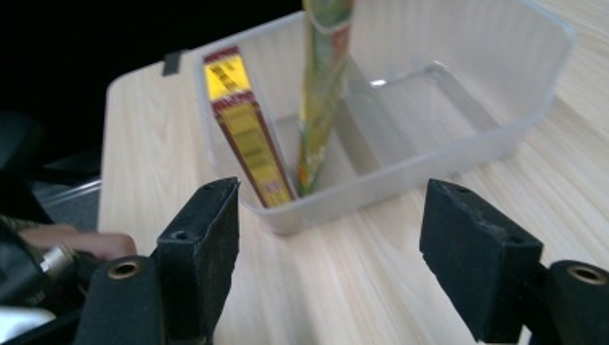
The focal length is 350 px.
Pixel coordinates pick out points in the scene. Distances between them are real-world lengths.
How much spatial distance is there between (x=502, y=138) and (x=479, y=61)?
0.314ft

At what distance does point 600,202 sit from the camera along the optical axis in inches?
9.60

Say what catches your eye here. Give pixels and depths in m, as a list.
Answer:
- pouch (322, 73): 0.187 m

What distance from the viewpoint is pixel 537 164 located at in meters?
0.270

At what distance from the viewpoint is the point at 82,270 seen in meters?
0.127

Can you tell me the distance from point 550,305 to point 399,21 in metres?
0.295

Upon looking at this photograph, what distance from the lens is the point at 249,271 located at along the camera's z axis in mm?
259

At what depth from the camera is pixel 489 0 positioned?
0.272 meters

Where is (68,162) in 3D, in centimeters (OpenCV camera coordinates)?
(-75.1, -3.1, 108.6)

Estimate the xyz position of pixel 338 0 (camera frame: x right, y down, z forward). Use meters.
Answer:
(0.017, -0.086, 0.176)

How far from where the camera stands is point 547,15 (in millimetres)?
232

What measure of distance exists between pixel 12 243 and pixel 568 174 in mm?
330

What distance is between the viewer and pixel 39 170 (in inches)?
43.67

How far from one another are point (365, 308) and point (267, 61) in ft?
0.694

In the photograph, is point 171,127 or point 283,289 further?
point 171,127

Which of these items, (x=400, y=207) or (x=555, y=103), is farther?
(x=555, y=103)

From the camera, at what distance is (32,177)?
1.119 meters

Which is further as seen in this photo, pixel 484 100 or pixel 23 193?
pixel 23 193
